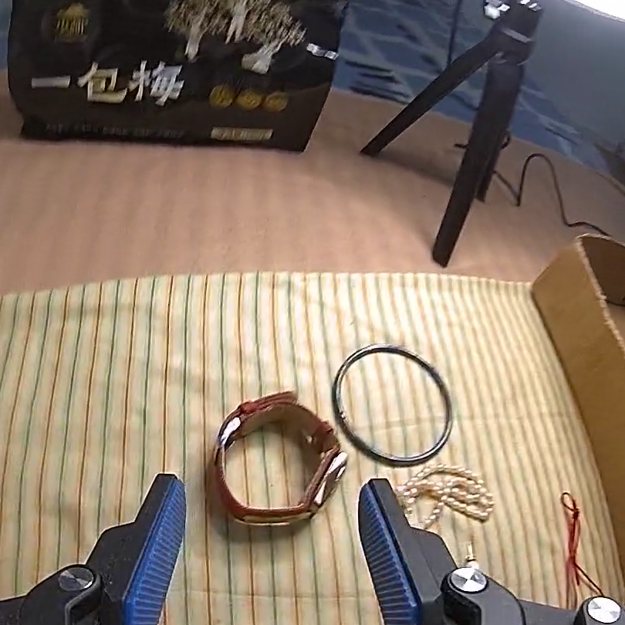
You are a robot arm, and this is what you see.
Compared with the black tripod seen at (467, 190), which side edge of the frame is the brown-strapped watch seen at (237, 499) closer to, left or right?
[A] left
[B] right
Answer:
A
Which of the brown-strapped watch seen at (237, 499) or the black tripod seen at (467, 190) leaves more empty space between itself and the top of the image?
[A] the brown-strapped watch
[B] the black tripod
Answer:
A
